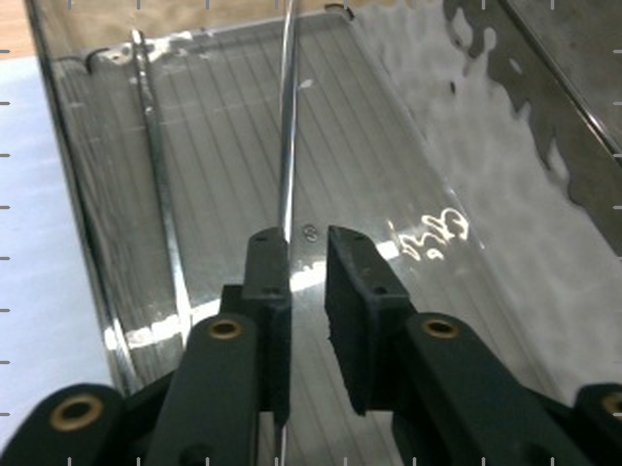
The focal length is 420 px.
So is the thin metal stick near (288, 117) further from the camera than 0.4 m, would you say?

no

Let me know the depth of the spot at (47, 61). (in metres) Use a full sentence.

The distance from the camera to the spot at (47, 61) is 0.112 m.

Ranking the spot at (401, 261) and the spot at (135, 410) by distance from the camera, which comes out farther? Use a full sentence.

Out of the spot at (401, 261) and the spot at (135, 410), the one further from the camera is the spot at (401, 261).

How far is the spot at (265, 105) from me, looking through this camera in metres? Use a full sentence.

The depth of the spot at (265, 105) is 0.211 m.

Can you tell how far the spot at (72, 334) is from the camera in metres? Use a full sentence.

The spot at (72, 334) lies at roughly 0.154 m from the camera.

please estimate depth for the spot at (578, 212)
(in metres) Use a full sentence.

Seen from the camera, the spot at (578, 212) lies at a depth of 0.151 m.

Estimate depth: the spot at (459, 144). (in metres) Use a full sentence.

From where the picture was taken, the spot at (459, 144) is about 0.194 m away.

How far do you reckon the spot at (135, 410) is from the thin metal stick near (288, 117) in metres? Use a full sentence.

The distance from the spot at (135, 410) to the thin metal stick near (288, 117) is 0.173 m.

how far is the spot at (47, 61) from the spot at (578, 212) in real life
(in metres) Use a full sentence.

As the crow flies, the spot at (578, 212) to the spot at (47, 61) is 0.174 m.

